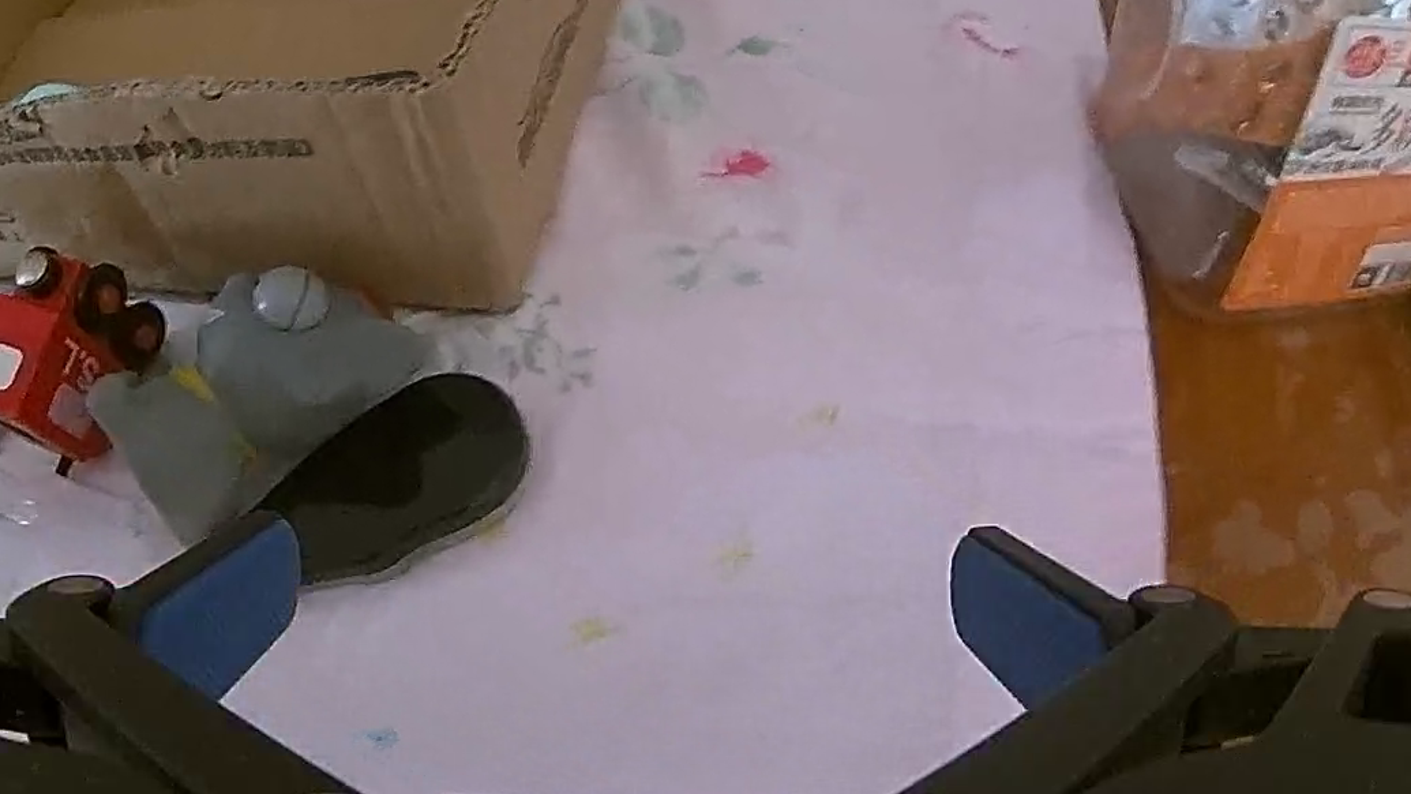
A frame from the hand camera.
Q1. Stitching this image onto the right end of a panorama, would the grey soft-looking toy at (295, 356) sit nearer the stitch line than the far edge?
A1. Yes.

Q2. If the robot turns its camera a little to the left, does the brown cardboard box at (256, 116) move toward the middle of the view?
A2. Yes.

